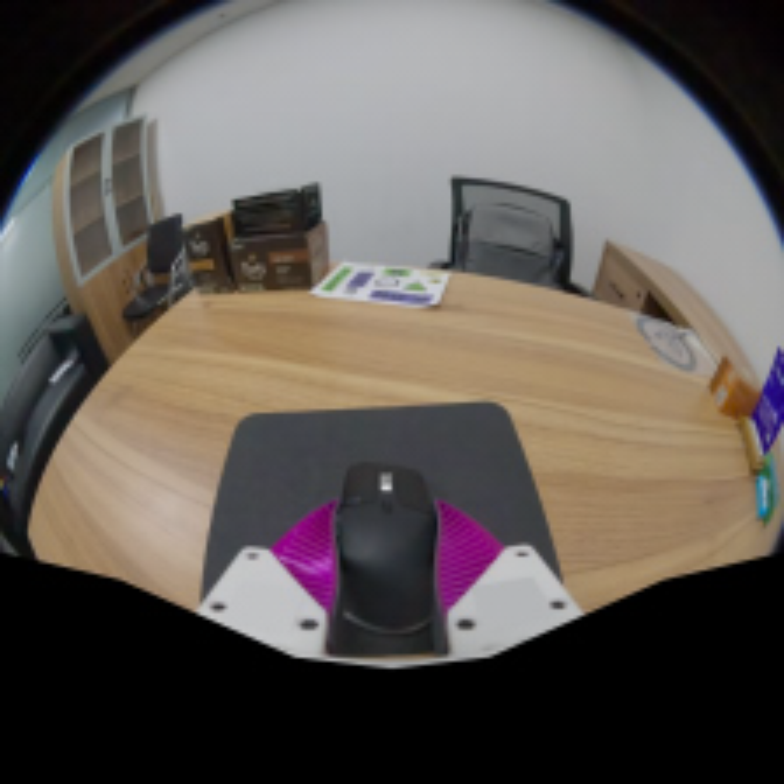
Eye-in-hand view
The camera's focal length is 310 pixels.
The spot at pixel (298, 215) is 12.8 centimetres above the tabletop.
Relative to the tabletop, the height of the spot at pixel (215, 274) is 4.5 centimetres.
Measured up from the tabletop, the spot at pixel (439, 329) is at 0.0 centimetres.
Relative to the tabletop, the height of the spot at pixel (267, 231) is 10.7 centimetres.
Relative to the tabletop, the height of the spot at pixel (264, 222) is 12.3 centimetres.
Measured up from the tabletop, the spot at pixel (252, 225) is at 12.0 centimetres.
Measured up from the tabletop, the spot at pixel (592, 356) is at 0.0 centimetres.
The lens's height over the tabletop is 21.4 centimetres.
